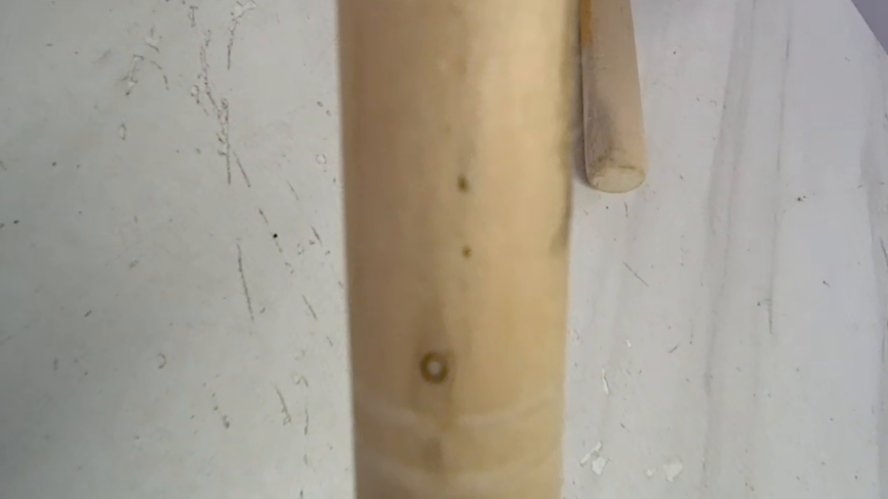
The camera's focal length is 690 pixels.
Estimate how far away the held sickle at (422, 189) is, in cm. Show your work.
True size ≈ 2.0 cm
Endpoints: (342, 189), (570, 189)
Size in pixels = 570 - 342 = 228 px
Depth = focal length × true size / size in pixels = 690 × 2.0 / 228 = 6.1 cm
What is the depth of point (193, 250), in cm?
18.6
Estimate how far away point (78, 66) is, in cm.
18.8
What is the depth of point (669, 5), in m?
0.370
